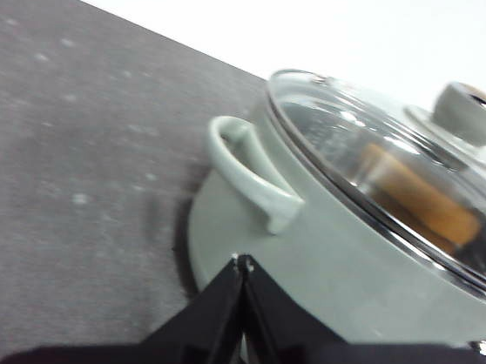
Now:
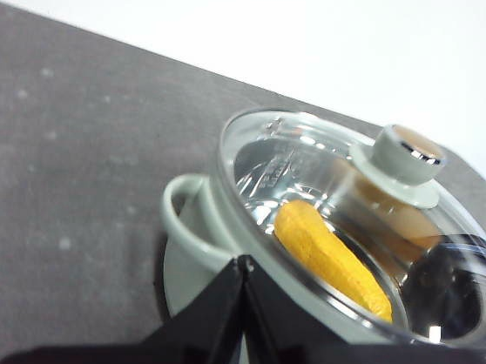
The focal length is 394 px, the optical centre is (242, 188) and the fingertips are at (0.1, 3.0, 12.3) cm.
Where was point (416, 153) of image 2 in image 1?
out of view
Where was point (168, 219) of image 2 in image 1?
[218, 150]
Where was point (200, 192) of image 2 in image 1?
[245, 137]
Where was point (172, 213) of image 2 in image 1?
[221, 145]
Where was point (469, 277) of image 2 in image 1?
out of view
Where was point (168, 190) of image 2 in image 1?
[213, 125]
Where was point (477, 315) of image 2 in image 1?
out of view
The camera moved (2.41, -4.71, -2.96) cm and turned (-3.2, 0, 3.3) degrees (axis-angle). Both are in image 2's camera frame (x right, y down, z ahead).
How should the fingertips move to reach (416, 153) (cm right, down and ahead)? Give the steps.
Match in image 1: out of view, so can't triangulate
Depth by eye ≈ 25.3 cm
Right of the camera = (x − centre x) × depth / focal length = (416 − 242) × 25.3 / 394 = 11.2 cm
Down from the camera = (y − centre y) × depth / focal length = (153 − 188) × 25.3 / 394 = -2.2 cm
From the fingertips = (right, down, depth) − fingertips = (11.2, -2.2, 25.3) − (0.1, 3.0, 12.3) = (11.1, -5.2, 13.0) cm
Between the fingers? no
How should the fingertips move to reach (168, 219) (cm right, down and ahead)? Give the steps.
Match in image 1: (218, 150)
Lens distortion: small
With the camera's turn undone = (218, 150) rotated by (3.2, 0, -3.3) degrees = (215, 129)
Disparity in y = 129 − 219 = -90 px
Pixels from centre = 129 − 188 = -59 px
Depth = (focal length × move down − pixels from centre × move ahead) / disparity = (394 × (-4.71) − (-59) × (-2.96)) / (-90) = (-1855.74 − 174.64) / (-90) = -2030.38 / (-90) = 22.6 cm
Right of the camera = (x − centre x) × depth / focal length = (168 − 242) × 22.6 / 394 = -4.2 cm
Down from the camera = (y − centre y) × depth / focal length = (219 − 188) × 22.6 / 394 = 1.8 cm
From the fingertips = (right, down, depth) − fingertips = (-4.2, 1.8, 22.6) − (0.1, 3.0, 12.3) = (-4.3, -1.2, 10.3) cm
Between the fingers? no
